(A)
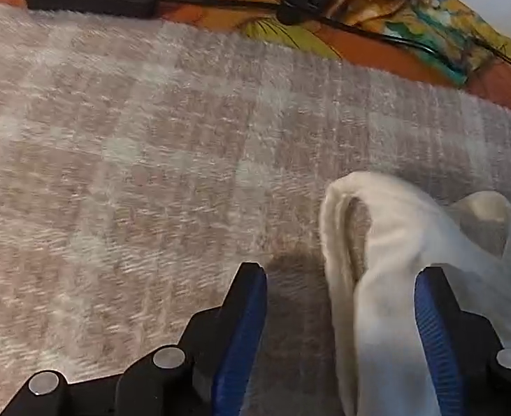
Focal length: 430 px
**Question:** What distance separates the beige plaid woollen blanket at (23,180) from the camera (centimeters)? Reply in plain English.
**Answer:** I'd say 11.4 cm.

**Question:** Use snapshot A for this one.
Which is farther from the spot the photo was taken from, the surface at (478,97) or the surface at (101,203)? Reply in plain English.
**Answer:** The surface at (478,97) is the more distant one.

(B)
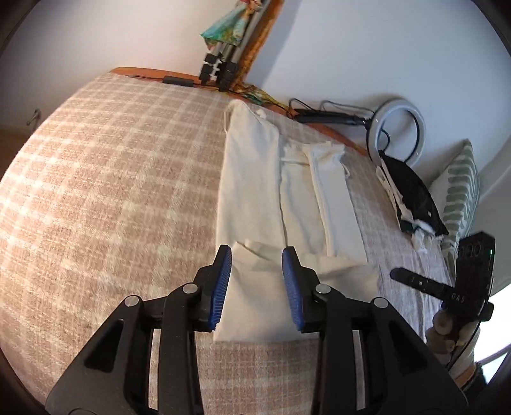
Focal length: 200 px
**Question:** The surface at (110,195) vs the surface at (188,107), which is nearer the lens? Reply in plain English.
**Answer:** The surface at (110,195) is in front.

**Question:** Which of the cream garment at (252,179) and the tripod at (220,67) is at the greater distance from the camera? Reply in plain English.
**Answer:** That's the tripod.

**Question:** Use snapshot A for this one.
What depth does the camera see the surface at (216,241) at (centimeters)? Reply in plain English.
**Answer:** Close to 11.9 cm.

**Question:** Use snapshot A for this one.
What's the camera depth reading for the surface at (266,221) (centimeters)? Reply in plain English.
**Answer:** About 12.5 cm.

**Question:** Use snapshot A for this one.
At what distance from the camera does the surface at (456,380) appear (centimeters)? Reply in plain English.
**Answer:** Maybe 7.4 cm.

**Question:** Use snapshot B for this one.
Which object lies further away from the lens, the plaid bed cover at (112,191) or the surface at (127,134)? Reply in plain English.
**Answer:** That would be the surface at (127,134).

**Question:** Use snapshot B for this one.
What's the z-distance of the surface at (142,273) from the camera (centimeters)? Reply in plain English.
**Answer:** 12.5 cm from the camera.

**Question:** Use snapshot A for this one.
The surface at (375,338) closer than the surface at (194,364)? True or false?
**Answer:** False

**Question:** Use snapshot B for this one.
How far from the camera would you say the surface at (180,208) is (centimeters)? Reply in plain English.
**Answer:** About 17.1 cm.

